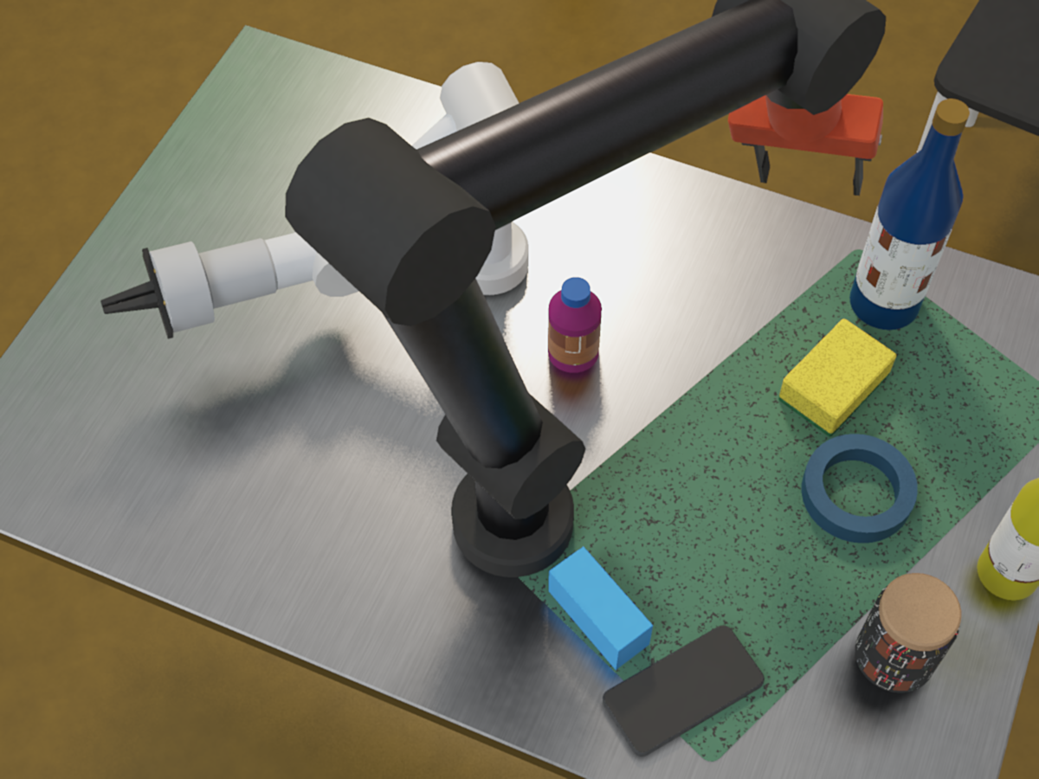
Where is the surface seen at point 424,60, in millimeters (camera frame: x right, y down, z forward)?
(-198, -686, 2992)

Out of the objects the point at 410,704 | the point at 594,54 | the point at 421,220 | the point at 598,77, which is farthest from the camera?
the point at 594,54

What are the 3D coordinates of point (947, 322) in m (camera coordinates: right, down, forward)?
(0.463, -0.073, 1.553)

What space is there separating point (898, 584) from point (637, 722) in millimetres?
266

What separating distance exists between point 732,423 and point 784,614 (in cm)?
21.4

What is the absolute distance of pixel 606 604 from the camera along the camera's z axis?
1333mm

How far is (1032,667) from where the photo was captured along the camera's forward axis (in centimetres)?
228.5

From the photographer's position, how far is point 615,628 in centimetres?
132.0

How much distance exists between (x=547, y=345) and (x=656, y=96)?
55.7 cm

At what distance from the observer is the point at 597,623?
1323 mm

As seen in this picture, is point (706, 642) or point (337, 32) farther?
point (337, 32)

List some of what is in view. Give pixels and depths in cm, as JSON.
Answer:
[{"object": "block", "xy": [600, 608], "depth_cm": 133.1}]

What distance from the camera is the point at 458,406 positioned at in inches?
43.98

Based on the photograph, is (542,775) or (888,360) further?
(542,775)

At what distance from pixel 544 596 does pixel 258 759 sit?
100.4 cm

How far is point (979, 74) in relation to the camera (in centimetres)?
233.4

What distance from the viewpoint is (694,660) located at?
134.4 centimetres

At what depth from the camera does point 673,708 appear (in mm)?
1320
